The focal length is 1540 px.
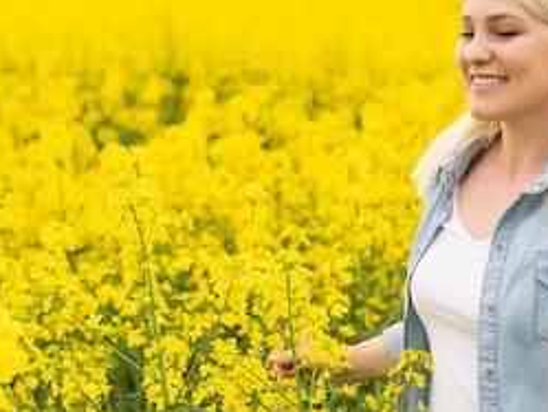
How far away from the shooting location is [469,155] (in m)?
3.24

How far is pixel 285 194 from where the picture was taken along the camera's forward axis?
6533 millimetres

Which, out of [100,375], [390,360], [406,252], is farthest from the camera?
[406,252]

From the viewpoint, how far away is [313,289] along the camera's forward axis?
5679 millimetres

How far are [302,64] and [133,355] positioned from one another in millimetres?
6299

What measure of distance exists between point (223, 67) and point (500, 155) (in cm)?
813

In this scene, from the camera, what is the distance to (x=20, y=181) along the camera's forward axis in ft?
22.7

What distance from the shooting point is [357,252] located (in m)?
4.94

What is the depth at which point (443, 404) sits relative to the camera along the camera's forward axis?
3156 mm

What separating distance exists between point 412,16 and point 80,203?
733 cm

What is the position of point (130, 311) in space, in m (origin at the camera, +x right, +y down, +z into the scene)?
(-0.37, 0.27, 4.05)

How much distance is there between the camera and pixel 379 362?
349cm

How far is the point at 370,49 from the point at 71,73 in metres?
2.19

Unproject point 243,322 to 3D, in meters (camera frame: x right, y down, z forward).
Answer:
(-0.08, 0.29, 3.86)

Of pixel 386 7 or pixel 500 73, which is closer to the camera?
pixel 500 73

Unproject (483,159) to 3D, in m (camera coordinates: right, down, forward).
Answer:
(0.44, -0.10, 3.24)

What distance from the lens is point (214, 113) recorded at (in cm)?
884

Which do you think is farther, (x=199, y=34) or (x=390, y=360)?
(x=199, y=34)

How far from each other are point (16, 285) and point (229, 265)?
108 centimetres

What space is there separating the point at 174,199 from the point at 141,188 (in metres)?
2.71

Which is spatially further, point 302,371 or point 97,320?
point 97,320

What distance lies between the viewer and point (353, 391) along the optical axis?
467 centimetres

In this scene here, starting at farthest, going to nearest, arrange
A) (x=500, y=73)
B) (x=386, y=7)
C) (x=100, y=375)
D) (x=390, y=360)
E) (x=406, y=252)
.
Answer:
(x=386, y=7), (x=406, y=252), (x=100, y=375), (x=390, y=360), (x=500, y=73)
